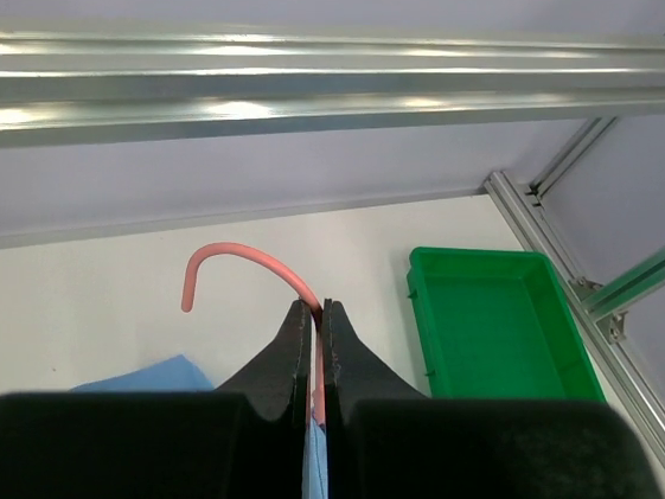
From where the picture was taken, the surface at x=10, y=351 is about 54.8cm away.
Looking at the surface at x=442, y=109 and the surface at x=112, y=216, the one further back is the surface at x=112, y=216.
The camera is separated from the surface at x=324, y=146 by 68.1cm.
The nearer to the camera, of the surface at x=237, y=218 and the surface at x=77, y=299, is the surface at x=77, y=299.
